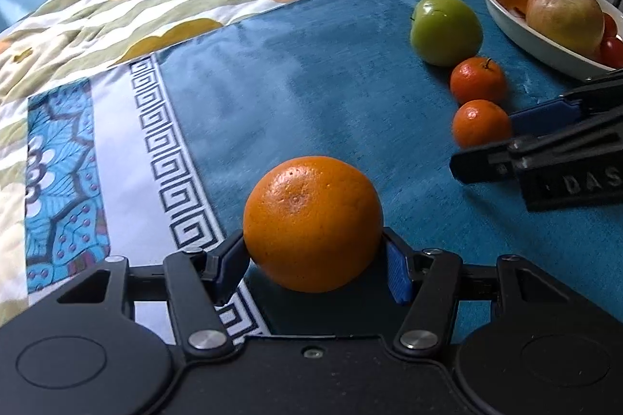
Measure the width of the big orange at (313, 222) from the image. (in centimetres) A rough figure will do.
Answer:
I'd estimate 5 centimetres.
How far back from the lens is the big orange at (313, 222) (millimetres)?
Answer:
I'd say 127 millimetres.
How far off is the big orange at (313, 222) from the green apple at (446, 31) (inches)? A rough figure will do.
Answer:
7 inches or so.
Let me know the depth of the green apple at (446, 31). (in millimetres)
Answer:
The camera is 226 millimetres from the green apple at (446, 31).
